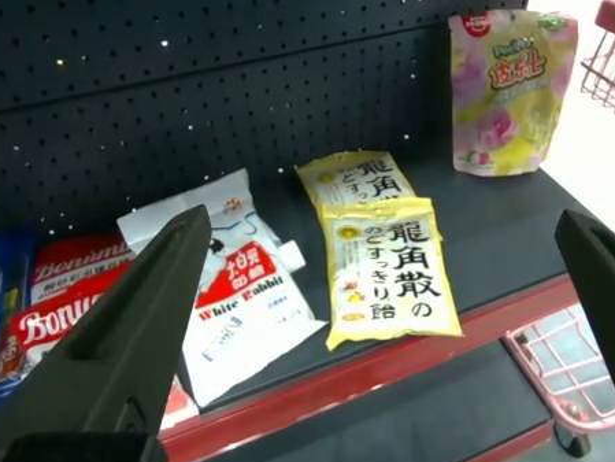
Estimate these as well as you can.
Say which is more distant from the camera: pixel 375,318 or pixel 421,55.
pixel 421,55
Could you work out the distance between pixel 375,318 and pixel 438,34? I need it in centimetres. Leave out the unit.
36.6
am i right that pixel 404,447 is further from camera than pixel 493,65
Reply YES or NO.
YES
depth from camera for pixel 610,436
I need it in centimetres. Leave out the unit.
81.1
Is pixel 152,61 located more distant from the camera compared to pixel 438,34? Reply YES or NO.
NO
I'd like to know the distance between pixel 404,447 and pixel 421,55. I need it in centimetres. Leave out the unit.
59.2
